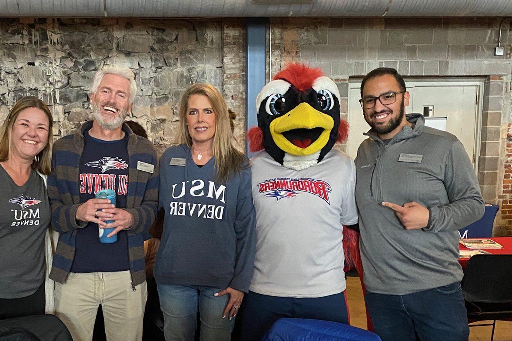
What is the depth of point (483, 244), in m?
3.32
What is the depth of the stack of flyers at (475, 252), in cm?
304.1
